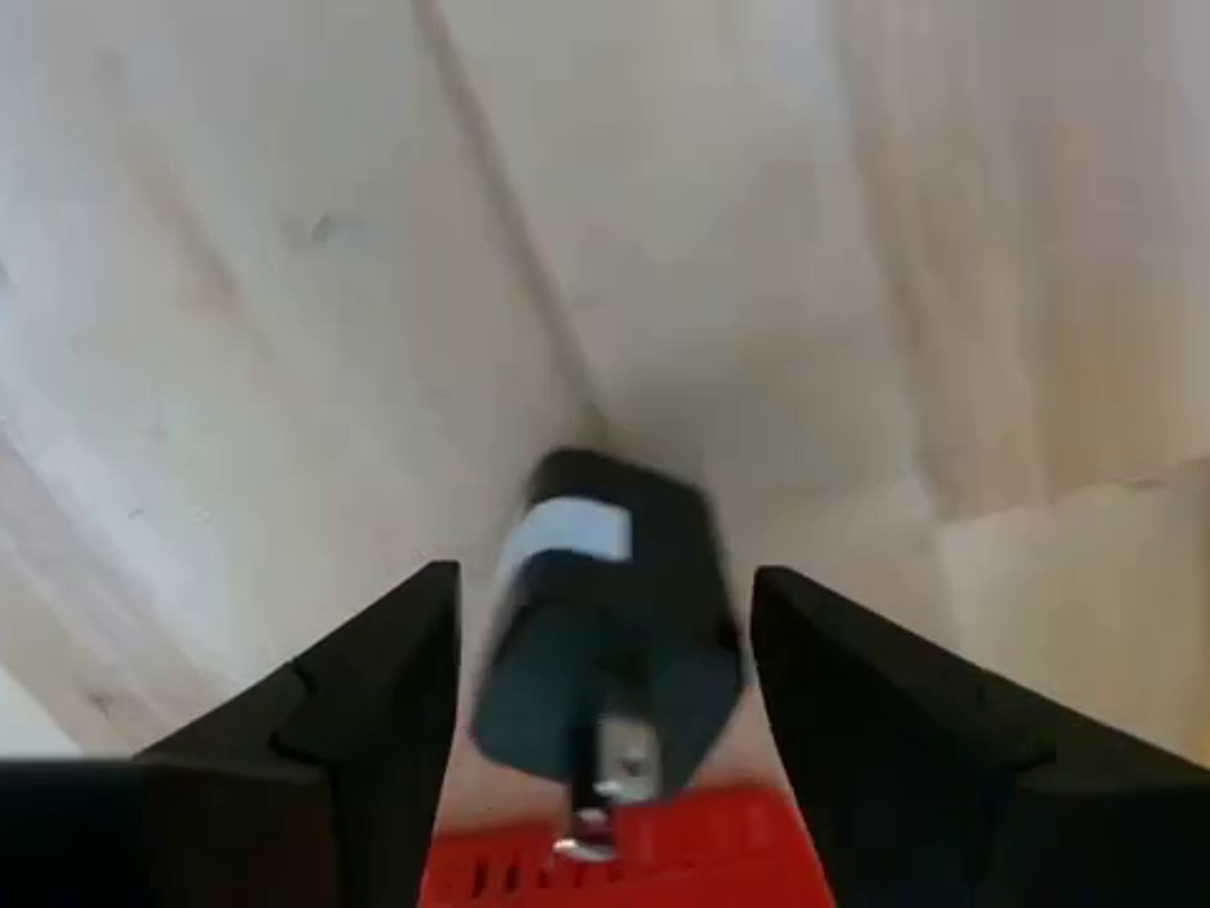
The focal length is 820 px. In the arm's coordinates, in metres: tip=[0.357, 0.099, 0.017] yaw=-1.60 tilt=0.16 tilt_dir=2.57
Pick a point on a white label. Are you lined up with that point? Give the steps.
White label: at (588, 528)
Going straight down, the gripper lands at: (612, 598)
Gap right in the image ≈ -0.003 m
Gap up in the image ≈ 0.009 m
Image right, in the arm's axes = (cos(yaw), sin(yaw)) = (cos(-1.60), sin(-1.60)) = (-0.029, -1.000)
Image up, in the arm's axes = (-sin(yaw), cos(yaw)) = (1.000, -0.029)
Move = gap right · image right + gap up · image up = -0.003 · (-0.029, -1.000) + 0.009 · (1.000, -0.029) = (0.009, 0.003) m
Goal = tip + move = (0.357, 0.099) + (0.009, 0.003) = (0.366, 0.102) m
Length of the move = √(0.009² + 0.003²) = 0.009 m
Lined up (within 0.02 m)? 0.009 < 0.02, so yes
